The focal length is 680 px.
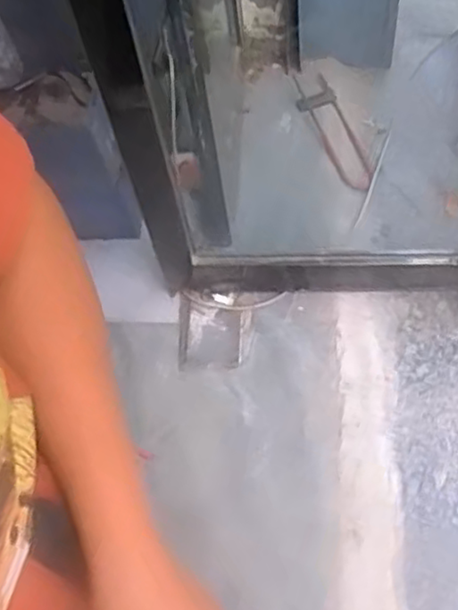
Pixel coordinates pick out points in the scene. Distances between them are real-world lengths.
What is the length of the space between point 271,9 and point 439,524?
1.300 m

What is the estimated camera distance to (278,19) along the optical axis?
177.6cm

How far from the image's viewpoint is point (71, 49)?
129.9 centimetres

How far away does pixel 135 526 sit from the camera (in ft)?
1.265

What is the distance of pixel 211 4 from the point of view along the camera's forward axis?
5.460ft

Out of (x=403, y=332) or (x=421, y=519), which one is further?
(x=403, y=332)

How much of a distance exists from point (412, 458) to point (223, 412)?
40.4 cm

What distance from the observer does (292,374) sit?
1525 mm

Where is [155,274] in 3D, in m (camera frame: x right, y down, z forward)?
(-0.172, -0.073, 1.596)

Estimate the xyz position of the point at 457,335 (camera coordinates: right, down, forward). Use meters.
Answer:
(0.513, 0.068, 1.544)

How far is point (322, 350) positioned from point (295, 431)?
0.192 metres

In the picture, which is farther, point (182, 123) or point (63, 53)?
point (182, 123)

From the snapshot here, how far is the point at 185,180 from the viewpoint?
1.784 meters

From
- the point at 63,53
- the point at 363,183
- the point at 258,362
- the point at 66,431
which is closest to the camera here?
the point at 66,431

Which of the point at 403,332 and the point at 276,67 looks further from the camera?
the point at 276,67

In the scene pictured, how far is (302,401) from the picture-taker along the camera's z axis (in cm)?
149.8

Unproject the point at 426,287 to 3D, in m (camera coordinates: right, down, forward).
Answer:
(0.452, -0.041, 1.569)

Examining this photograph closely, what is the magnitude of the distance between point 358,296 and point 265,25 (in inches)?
31.09

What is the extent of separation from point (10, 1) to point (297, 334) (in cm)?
91.5

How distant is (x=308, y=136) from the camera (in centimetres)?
183.8

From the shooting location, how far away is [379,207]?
1777 mm

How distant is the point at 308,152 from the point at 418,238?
0.377 meters

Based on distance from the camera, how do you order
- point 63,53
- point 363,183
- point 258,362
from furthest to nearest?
1. point 363,183
2. point 258,362
3. point 63,53
